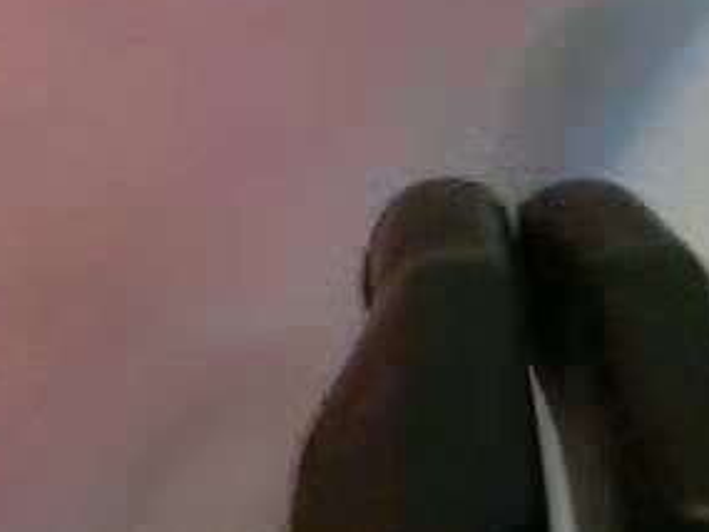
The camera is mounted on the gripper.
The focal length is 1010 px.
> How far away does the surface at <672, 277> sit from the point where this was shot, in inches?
Around 2.9in
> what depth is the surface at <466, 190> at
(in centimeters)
Around 9.0cm
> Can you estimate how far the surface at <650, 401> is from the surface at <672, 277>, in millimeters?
Around 13mm
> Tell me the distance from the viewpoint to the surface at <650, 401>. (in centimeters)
Around 6.3cm
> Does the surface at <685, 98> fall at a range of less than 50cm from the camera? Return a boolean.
True
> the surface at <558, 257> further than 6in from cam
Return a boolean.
False
